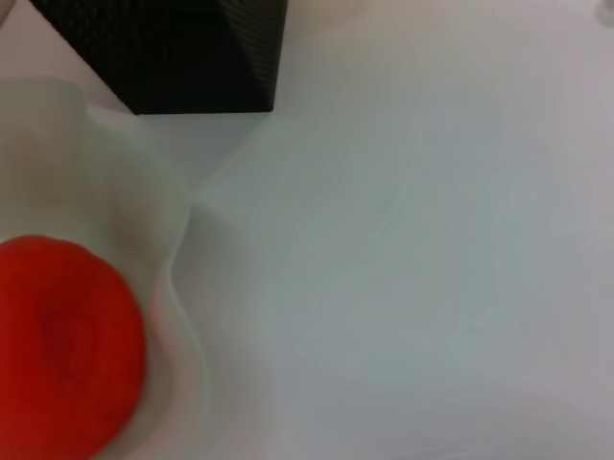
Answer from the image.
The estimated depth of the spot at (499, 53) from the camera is 26 cm.
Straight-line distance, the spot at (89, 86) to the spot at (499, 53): 20 cm.
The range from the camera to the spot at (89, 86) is 30 cm.
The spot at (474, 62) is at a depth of 26 cm.
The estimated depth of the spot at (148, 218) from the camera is 24 cm.
